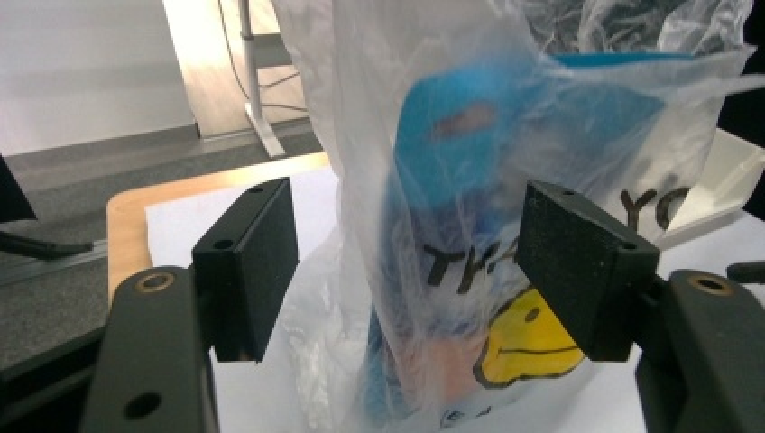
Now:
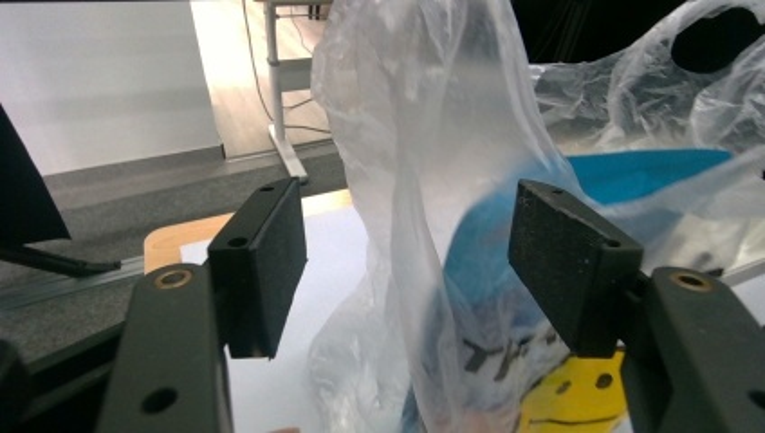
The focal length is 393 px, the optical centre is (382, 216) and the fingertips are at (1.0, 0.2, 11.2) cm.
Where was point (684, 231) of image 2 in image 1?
[651, 151]
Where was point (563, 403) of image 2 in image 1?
[533, 331]
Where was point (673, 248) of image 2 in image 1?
[641, 169]
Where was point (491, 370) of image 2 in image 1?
[454, 281]
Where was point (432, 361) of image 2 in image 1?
[393, 277]
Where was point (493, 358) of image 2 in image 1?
[455, 264]
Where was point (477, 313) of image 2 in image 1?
[435, 210]
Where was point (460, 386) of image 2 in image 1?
[425, 305]
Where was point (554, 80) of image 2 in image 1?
[526, 15]
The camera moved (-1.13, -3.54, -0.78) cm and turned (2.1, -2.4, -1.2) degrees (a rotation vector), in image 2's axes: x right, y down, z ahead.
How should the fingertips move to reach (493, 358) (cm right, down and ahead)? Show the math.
Match in image 1: (455, 264)
Lens distortion: small
Corrected for the turn = (455, 264) rotated by (-2.1, 2.4, 1.2) degrees = (471, 281)
Disparity in y = 281 - 358 = -77 px
Pixels from centre = 281 - 216 = 65 px
Depth = (focal length · move down - pixels from centre · move ahead) / disparity = (393 · (-3.54) - 65 · (-0.78)) / (-77) = (-1391.22 - (-50.7)) / (-77) = -1340.52 / (-77) = 17.4 cm
Right of the camera = (x - centre x) · depth / focal length = (493 - 382) · 17.4 / 393 = 4.9 cm
Down from the camera = (y - centre y) · depth / focal length = (358 - 216) · 17.4 / 393 = 6.3 cm
Offset = (right, down, depth) - fingertips = (4.9, 6.3, 17.4) - (1.0, 0.2, 11.2) = (3.9, 6.1, 6.2) cm
Is that point where the fingertips would close? no
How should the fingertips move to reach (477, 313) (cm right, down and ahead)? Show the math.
Match in image 1: (435, 210)
Lens distortion: small
Corrected for the turn = (435, 210) rotated by (-2.1, 2.4, 1.2) degrees = (452, 226)
Disparity in y = 226 - 313 = -87 px
Pixels from centre = 226 - 216 = 10 px
Depth = (focal length · move down - pixels from centre · move ahead) / disparity = (393 · (-3.54) - 10 · (-0.78)) / (-87) = (-1391.22 - (-7.8)) / (-87) = -1383.42 / (-87) = 15.9 cm
Right of the camera = (x - centre x) · depth / focal length = (477 - 382) · 15.9 / 393 = 3.8 cm
Down from the camera = (y - centre y) · depth / focal length = (313 - 216) · 15.9 / 393 = 3.9 cm
Offset = (right, down, depth) - fingertips = (3.8, 3.9, 15.9) - (1.0, 0.2, 11.2) = (2.8, 3.7, 4.7) cm
Is that point where the fingertips would close? no
